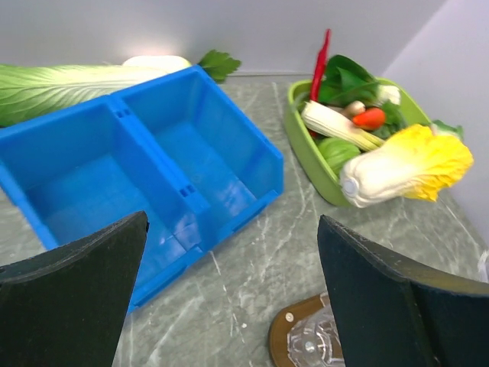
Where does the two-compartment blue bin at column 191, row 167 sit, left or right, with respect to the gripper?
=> left
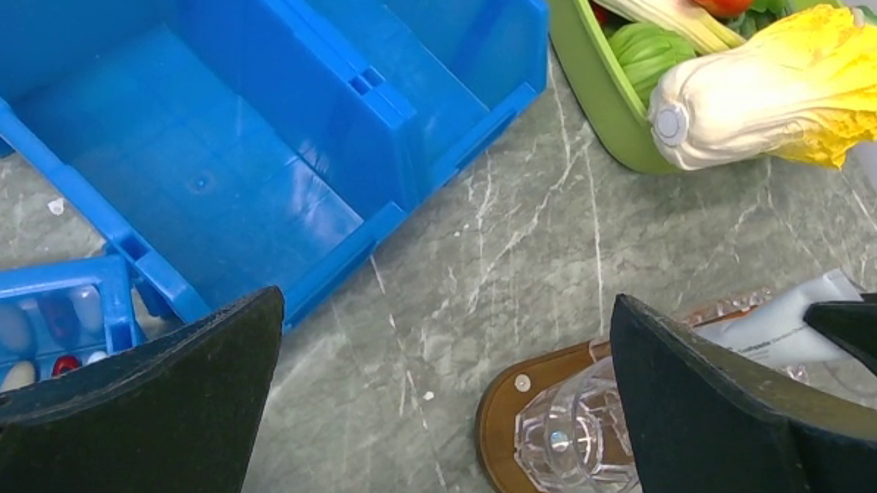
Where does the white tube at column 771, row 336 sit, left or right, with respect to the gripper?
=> right
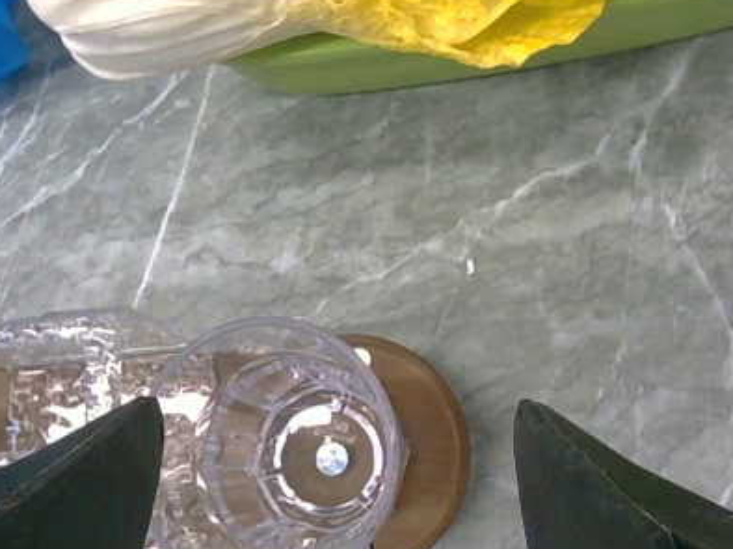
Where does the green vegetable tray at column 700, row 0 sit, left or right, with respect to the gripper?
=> right
